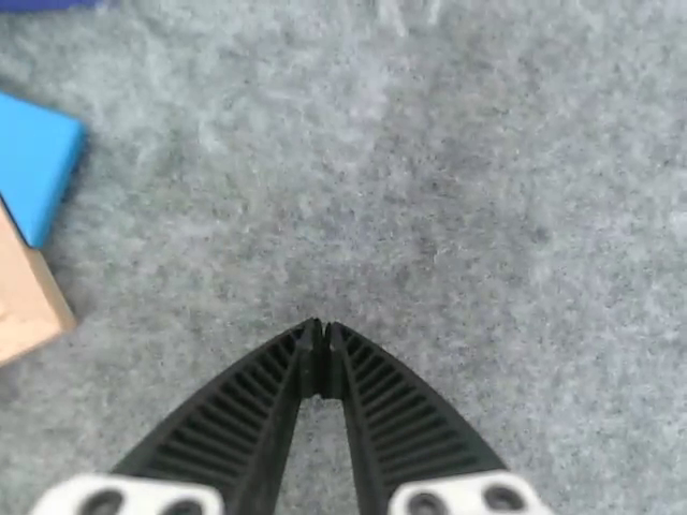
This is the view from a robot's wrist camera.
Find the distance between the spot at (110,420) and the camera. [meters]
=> 0.130 meters.
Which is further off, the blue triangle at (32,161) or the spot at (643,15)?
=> The spot at (643,15).
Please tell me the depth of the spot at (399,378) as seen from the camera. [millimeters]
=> 107 millimeters.
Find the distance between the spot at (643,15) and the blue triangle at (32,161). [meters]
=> 0.194 meters.
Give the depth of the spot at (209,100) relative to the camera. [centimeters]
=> 13.9 centimeters.
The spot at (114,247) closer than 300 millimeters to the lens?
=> Yep.
